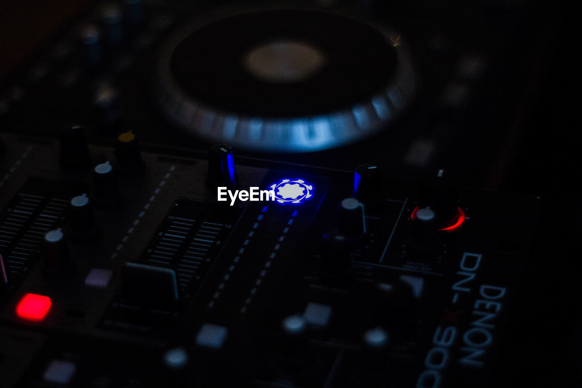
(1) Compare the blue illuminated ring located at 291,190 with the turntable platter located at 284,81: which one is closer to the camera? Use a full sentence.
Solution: The nearer to the camera, of the blue illuminated ring located at 291,190 and the turntable platter located at 284,81, is the blue illuminated ring.
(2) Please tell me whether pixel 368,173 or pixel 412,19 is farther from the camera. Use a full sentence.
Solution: Of pixel 368,173 and pixel 412,19, the one farther from the camera is pixel 412,19.
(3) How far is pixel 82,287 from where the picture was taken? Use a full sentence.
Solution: The distance between the lens and pixel 82,287 is 52.9 cm.
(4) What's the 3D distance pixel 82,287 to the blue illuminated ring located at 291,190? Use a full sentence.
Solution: The actual distance between pixel 82,287 and the blue illuminated ring located at 291,190 is close to 11.8 cm.
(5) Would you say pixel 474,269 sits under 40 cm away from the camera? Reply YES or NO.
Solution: NO.
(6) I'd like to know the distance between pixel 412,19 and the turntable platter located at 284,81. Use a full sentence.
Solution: A straight line from pixel 412,19 to the turntable platter located at 284,81 would be 16.3 cm long.
